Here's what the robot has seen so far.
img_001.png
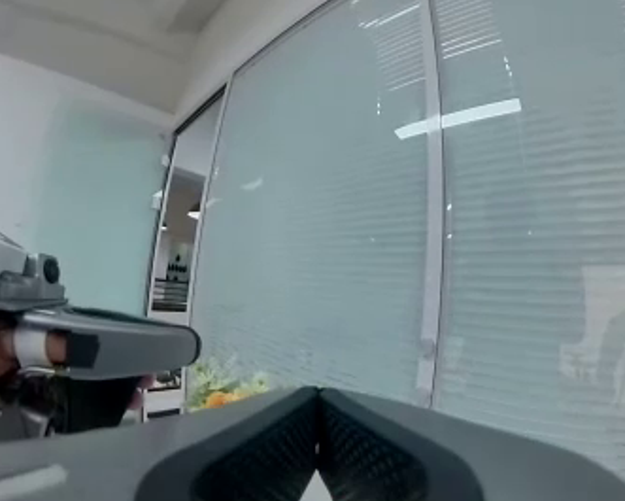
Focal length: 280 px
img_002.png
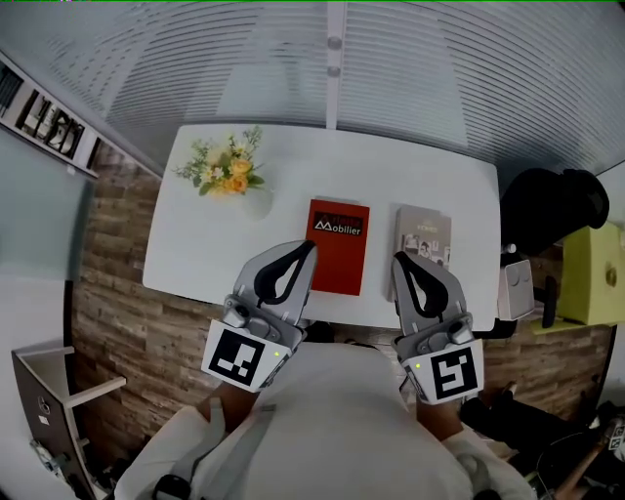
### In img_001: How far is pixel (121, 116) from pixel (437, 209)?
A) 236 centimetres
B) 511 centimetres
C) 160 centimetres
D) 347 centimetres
A

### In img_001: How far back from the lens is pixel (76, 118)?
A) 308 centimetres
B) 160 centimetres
B

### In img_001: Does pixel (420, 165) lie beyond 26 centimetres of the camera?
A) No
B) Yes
B

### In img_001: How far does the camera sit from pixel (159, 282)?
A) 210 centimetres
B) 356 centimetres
A

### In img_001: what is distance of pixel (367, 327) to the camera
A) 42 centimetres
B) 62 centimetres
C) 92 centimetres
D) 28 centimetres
B

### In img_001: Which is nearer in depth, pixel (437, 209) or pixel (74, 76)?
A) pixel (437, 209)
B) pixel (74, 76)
A

